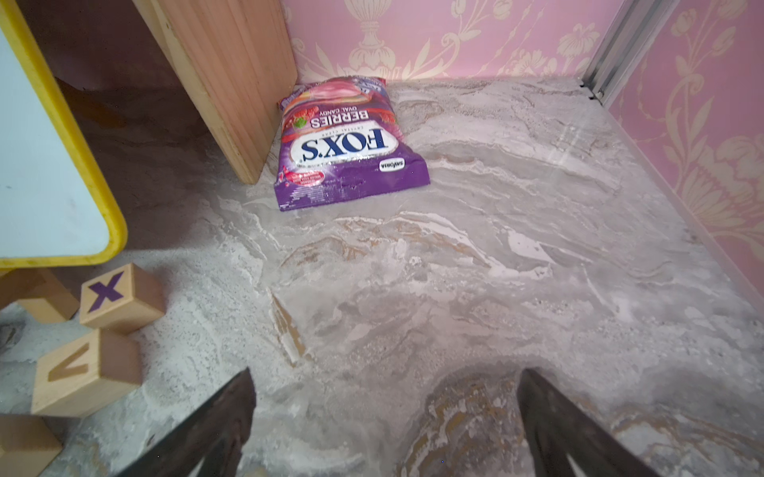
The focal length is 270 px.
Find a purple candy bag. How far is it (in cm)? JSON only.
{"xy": [346, 158], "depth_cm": 23.5}
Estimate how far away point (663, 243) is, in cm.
21.3
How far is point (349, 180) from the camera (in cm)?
23.9
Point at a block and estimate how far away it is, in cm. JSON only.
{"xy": [88, 373], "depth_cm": 14.1}
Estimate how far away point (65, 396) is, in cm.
13.7
